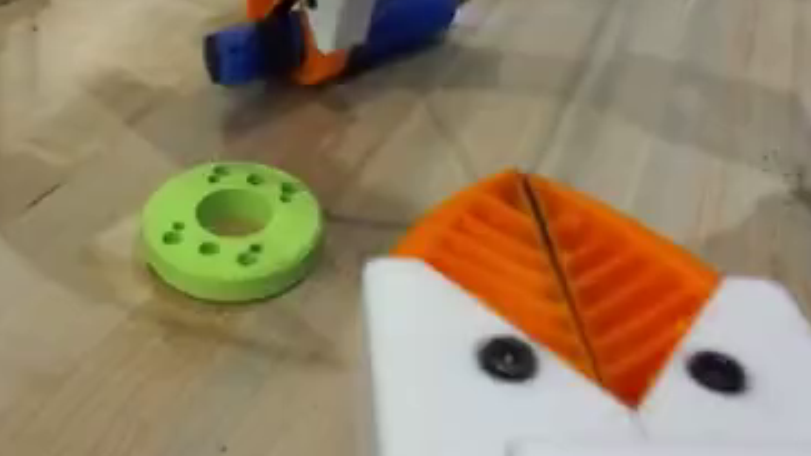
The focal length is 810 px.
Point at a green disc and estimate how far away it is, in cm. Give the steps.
Pixel: (234, 212)
Edges: (143, 232), (321, 232)
Size in pixels = 321 − 143 = 178 px
Real size ≈ 8.5 cm
Distance = focal length × real size / size in pixels = 810 × 8.5 / 178 = 38.7 cm
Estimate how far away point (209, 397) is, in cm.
33.7
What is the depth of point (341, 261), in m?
0.41
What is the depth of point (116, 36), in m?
0.58
